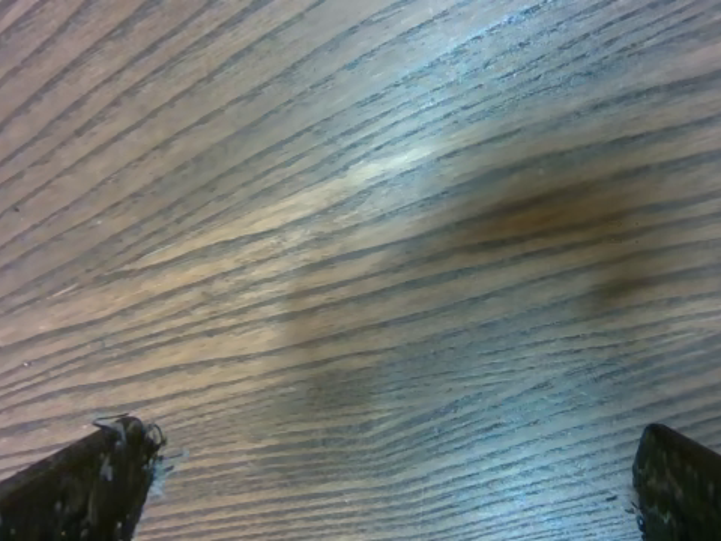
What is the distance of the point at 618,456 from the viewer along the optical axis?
133 mm

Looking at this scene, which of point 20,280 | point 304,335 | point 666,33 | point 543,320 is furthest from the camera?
point 20,280

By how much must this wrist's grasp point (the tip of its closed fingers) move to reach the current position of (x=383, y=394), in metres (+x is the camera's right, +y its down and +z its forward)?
(0.000, 0.004, 0.055)

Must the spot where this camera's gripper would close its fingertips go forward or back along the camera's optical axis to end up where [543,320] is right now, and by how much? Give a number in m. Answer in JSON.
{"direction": "forward", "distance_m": 0.036}

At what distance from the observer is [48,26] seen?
15.5 centimetres

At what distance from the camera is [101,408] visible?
0.184m

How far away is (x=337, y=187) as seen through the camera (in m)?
0.139

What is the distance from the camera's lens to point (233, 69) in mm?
141

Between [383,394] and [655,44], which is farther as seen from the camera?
[383,394]

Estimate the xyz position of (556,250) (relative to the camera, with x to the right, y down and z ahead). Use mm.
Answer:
(52, -5, 125)

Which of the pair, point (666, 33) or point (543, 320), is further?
point (543, 320)

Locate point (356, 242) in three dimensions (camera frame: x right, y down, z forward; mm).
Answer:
(-1, -8, 141)

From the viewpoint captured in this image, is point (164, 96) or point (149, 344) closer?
point (164, 96)

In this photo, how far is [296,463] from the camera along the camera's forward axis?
16.5 centimetres

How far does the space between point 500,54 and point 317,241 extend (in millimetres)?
71

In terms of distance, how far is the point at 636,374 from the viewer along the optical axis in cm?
12.6

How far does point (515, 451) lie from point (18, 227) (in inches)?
7.10

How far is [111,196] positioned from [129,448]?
101 mm

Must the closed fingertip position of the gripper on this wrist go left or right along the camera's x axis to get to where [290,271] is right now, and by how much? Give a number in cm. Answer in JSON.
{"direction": "left", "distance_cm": 2.9}

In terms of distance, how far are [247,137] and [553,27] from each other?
8.7cm

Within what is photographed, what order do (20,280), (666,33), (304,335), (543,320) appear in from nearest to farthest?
(666,33)
(543,320)
(304,335)
(20,280)

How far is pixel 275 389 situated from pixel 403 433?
44 mm

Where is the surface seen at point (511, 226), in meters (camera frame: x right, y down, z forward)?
(0.040, -0.012, 0.127)

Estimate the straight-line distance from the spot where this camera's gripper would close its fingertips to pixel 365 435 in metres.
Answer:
0.063

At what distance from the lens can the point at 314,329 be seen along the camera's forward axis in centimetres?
15.2

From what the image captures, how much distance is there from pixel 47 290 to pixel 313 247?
0.102 meters

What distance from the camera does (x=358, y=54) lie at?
13.0 cm
